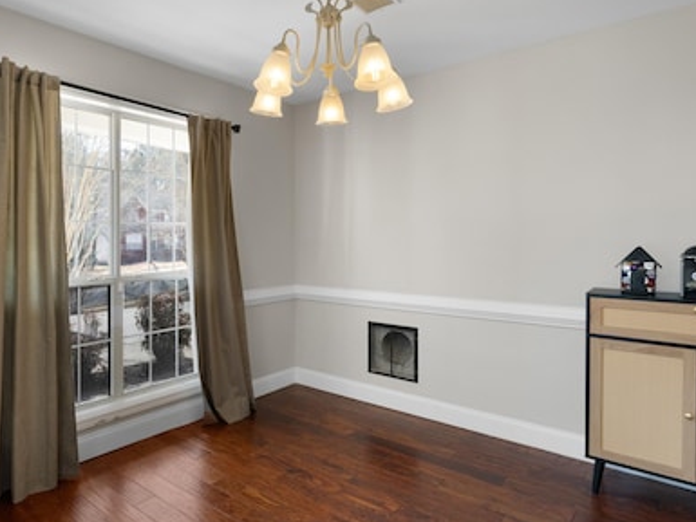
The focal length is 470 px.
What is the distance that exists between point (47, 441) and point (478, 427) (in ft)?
9.09

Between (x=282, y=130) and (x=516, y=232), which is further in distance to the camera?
(x=282, y=130)

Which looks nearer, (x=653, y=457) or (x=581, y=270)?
(x=653, y=457)

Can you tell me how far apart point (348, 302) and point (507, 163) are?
162 cm

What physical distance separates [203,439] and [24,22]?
9.10ft

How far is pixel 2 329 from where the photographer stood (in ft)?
6.96

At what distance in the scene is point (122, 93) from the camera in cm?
282

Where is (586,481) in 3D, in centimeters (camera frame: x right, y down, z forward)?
(127, 122, 298)

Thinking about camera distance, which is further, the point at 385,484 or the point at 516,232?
the point at 516,232

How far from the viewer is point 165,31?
2.67m

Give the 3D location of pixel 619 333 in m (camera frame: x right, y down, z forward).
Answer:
(1.34, 0.37, 2.77)

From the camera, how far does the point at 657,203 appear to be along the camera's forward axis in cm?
305

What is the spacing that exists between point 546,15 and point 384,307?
2.21m

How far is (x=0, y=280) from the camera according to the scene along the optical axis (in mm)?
2097

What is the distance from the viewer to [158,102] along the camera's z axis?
306cm

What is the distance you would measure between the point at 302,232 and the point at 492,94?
185cm

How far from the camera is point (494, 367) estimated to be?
352 centimetres

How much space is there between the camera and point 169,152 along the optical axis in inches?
126

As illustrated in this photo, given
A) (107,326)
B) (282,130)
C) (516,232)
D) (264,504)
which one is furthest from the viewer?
(282,130)

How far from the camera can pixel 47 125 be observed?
2305 mm

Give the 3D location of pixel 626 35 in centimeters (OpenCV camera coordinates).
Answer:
(155, -131, 306)

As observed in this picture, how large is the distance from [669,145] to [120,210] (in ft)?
10.6

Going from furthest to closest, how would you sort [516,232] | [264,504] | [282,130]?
[282,130] > [516,232] > [264,504]
